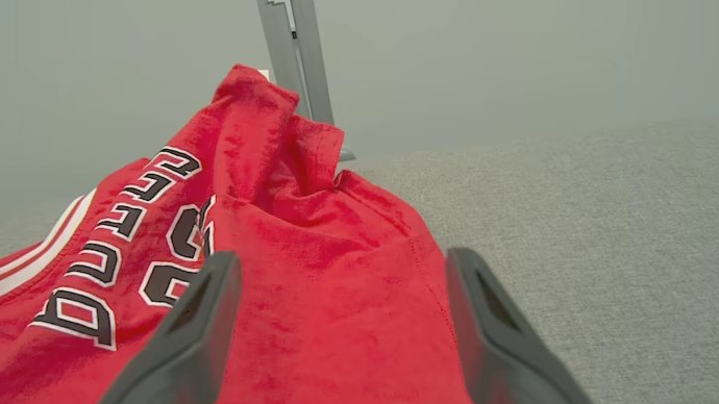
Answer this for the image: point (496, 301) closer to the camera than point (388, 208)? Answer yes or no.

yes

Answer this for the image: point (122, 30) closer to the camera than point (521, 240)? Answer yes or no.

no

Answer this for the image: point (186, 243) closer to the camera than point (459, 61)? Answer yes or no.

yes

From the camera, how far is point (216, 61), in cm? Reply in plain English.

Roughly 74.0 cm from the viewpoint.

